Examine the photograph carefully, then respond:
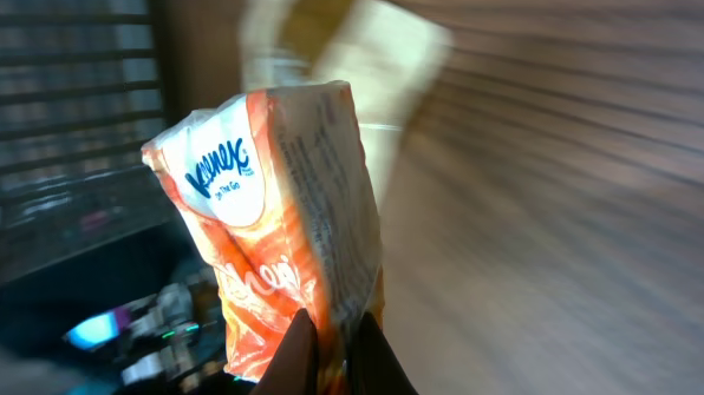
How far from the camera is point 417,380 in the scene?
226 mm

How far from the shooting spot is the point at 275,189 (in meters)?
0.07

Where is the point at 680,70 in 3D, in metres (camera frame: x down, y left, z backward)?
(-0.033, -0.084, -0.098)

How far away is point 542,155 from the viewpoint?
5.24 inches

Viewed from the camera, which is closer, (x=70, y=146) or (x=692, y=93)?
(x=692, y=93)

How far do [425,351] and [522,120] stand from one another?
138mm

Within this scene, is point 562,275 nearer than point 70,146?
Yes

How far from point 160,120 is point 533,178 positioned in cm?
45.7

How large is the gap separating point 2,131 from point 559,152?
478 millimetres

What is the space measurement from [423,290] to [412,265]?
0.01 metres

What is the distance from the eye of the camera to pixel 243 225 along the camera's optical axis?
0.269 feet

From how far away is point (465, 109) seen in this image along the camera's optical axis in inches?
6.10

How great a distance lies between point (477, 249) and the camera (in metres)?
0.17

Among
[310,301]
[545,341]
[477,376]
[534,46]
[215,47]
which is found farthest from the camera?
[215,47]

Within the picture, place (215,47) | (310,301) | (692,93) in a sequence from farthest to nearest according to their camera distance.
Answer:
(215,47), (692,93), (310,301)

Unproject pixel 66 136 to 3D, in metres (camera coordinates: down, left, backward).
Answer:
(-0.067, 0.309, -0.406)

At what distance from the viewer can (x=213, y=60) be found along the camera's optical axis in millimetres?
403

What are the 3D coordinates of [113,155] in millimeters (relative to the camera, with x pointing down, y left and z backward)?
(-50, 281, -444)

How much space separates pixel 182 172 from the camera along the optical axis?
0.08 meters

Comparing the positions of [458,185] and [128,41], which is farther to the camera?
[128,41]

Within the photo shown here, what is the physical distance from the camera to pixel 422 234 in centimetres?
19.4

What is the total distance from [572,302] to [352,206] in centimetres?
9.8

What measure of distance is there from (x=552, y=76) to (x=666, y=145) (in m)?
0.04
